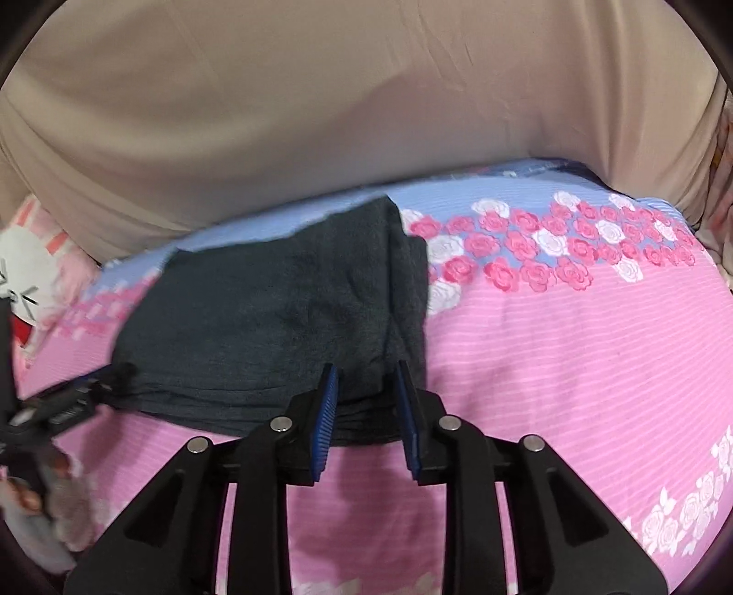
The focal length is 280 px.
Question: Which is nearer to the camera, would you say: the point at (503, 382) or the point at (341, 261)?
Answer: The point at (503, 382).

Question: From the camera, how far is the point at (473, 197)? (Unit: millimeters)
Answer: 279 mm.

Question: distance from camera to the point at (409, 218)? (Unit: millimeters)
Answer: 280 mm.

